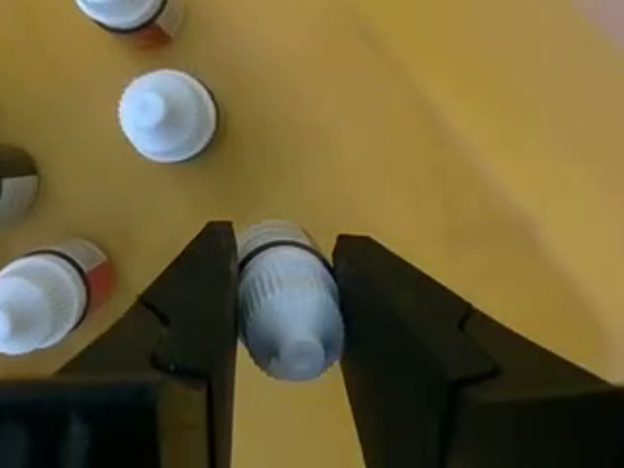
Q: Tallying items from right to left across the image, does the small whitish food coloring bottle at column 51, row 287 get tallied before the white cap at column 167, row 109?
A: No
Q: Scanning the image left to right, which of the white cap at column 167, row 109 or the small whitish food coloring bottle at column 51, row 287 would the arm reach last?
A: The white cap
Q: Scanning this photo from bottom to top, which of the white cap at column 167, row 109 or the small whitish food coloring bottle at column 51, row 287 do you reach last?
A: The white cap
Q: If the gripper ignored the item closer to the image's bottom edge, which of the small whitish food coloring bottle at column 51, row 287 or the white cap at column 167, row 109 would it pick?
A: The white cap
